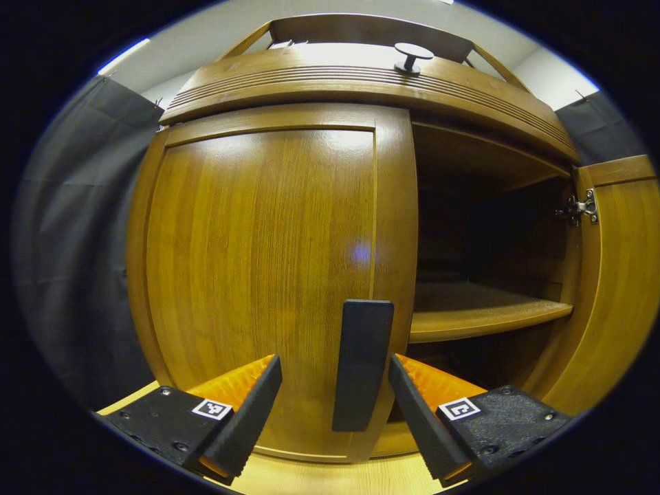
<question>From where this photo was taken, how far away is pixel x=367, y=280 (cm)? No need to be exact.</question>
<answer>It's 16 cm away.</answer>
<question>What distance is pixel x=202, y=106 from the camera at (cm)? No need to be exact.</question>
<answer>About 16 cm from the camera.</answer>
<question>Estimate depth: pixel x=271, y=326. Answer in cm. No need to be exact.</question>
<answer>I'd estimate 16 cm.</answer>
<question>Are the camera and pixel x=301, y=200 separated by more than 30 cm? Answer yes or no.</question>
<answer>No.</answer>
